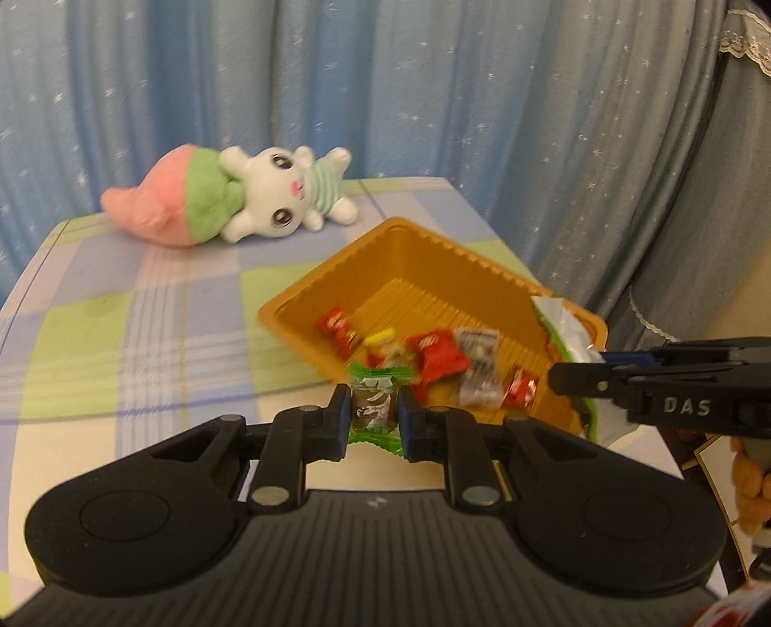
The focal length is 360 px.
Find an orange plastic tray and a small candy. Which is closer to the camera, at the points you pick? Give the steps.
Orange plastic tray: at (403, 275), depth ≈ 42.9 cm
Small candy: at (333, 323), depth ≈ 34.2 cm
Compare the depths: 34.2 < 42.9
Answer: small candy
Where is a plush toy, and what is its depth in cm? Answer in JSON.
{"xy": [287, 188], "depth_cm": 43.9}
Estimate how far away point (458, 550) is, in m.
0.05
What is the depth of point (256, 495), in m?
0.06
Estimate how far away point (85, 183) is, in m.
0.50
